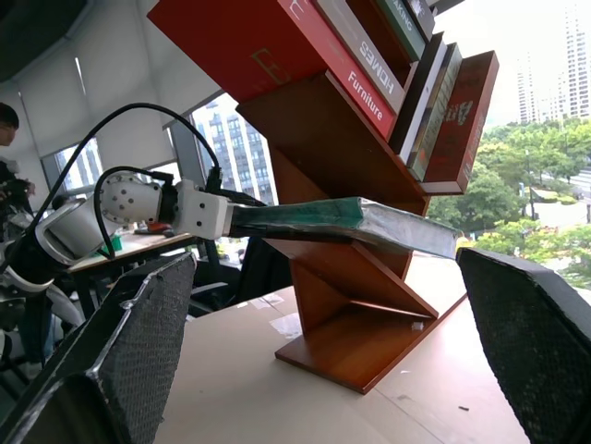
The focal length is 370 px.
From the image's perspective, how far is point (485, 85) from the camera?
429 mm

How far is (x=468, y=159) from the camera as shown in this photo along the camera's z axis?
41.1cm

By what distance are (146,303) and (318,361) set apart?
1.341ft

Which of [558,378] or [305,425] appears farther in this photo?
[305,425]

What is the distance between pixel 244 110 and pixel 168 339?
359 millimetres

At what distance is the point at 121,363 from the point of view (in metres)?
0.06

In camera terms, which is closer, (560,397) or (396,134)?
(560,397)

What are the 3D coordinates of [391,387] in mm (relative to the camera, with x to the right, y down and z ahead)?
(106, 174, 381)

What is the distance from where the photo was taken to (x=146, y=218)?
0.38m

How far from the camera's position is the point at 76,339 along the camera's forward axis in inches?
2.39

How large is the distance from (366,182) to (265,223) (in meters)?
0.16

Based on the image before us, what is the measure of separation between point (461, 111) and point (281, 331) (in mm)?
397

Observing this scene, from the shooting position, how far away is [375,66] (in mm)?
362

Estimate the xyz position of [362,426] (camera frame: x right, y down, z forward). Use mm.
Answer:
(68, 194, 343)

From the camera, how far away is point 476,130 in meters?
0.42

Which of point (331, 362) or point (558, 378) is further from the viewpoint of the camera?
point (331, 362)

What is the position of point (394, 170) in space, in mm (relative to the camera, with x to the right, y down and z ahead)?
(116, -57, 404)

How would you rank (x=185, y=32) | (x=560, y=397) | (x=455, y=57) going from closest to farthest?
(x=560, y=397) → (x=185, y=32) → (x=455, y=57)

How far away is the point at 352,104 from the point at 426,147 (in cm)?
13.4

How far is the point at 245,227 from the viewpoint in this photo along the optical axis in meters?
0.36

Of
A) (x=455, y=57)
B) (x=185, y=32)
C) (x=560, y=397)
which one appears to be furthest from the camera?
(x=455, y=57)

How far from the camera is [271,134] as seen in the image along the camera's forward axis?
1.408 ft

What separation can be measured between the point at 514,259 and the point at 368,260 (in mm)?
299
